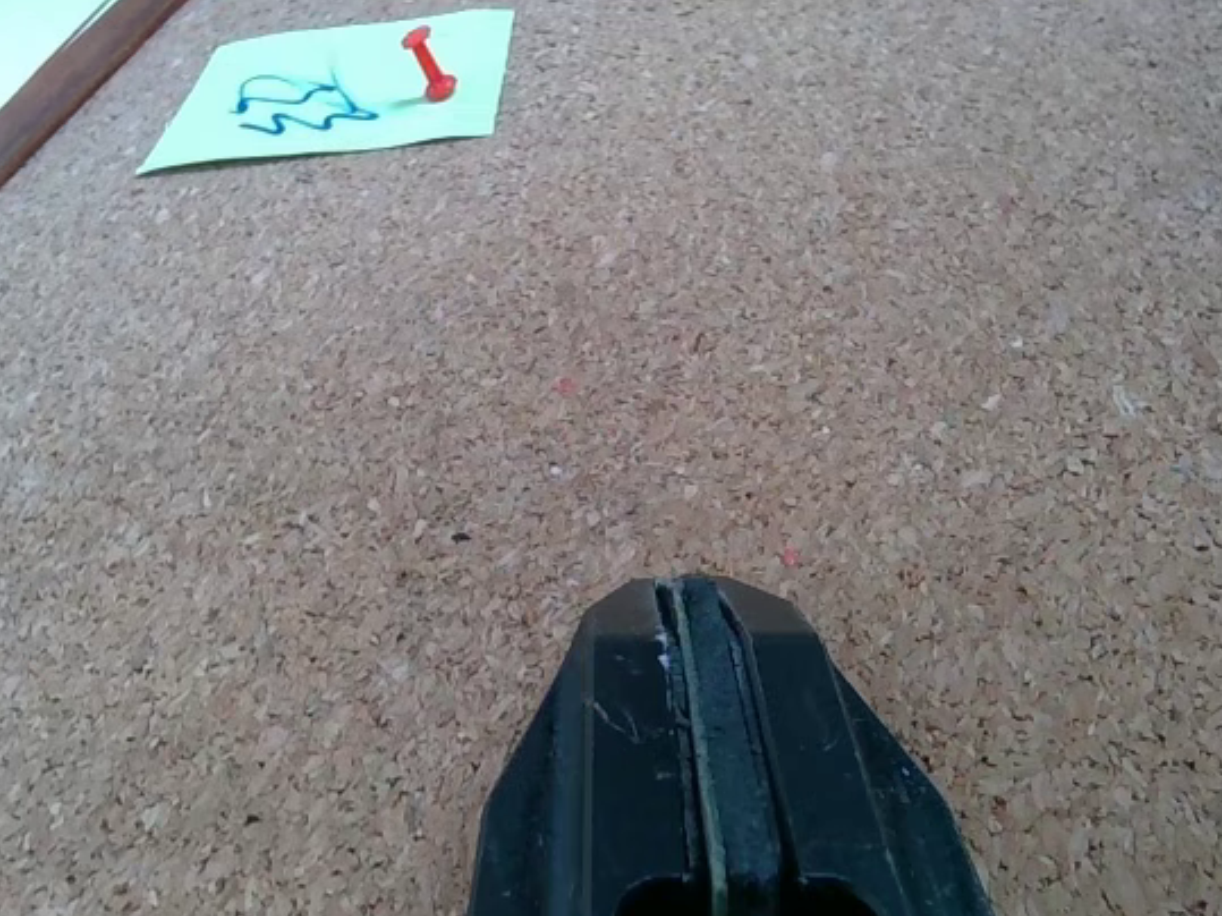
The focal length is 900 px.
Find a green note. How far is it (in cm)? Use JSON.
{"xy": [334, 89], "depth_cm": 19.7}
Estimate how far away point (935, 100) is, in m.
0.165
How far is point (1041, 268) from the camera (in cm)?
13.7
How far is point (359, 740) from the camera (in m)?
0.107
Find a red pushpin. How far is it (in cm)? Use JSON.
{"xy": [440, 85], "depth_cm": 19.1}
